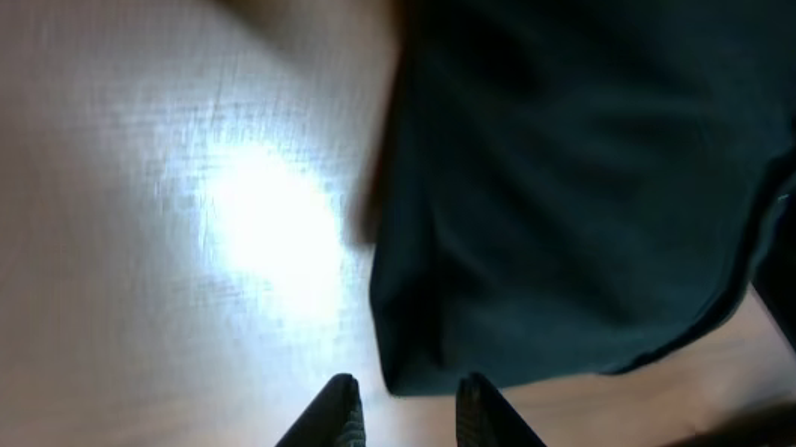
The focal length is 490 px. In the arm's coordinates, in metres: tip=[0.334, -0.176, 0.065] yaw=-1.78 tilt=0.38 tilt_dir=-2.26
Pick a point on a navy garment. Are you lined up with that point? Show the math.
Navy garment: pixel (628, 97)
Where the gripper would land: (327, 198)
Error right in the image ≈ 0.103 m
Error up in the image ≈ 0.023 m
Image right, in the arm's axes = (cos(yaw), sin(yaw)) = (cos(-1.78), sin(-1.78)) = (-0.208, -0.978)
Image up, in the arm's axes = (-sin(yaw), cos(yaw)) = (0.978, -0.208)
Move = error right × image right + error up × image up = 0.103 × (-0.208, -0.978) + 0.023 × (0.978, -0.208) = (0.001, -0.106) m
New position = tip + move = (0.334, -0.176) + (0.001, -0.106) = (0.335, -0.282) m
Distance to move = √(0.001² + (-0.106)²) = 0.106 m
Lined up (within 0.02 m)? 0.106 ≥ 0.02, so no
